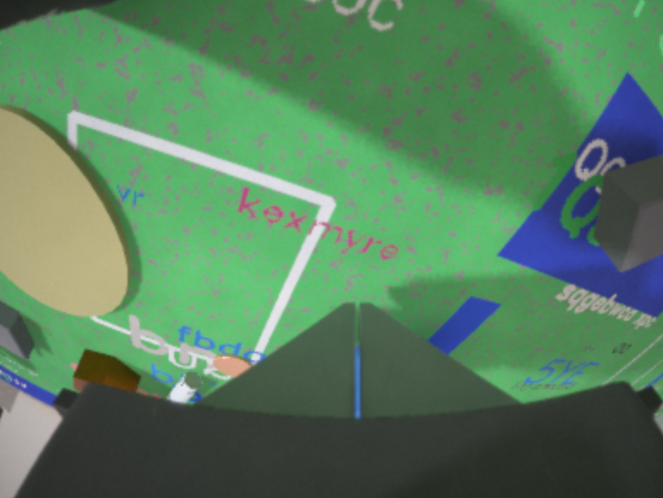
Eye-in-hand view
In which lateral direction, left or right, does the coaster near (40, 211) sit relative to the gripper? left
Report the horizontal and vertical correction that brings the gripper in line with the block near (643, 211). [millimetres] right by 87 millimeters, up by 37 millimeters
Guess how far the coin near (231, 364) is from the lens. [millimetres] 147 millimeters
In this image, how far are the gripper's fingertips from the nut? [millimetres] 153 millimeters
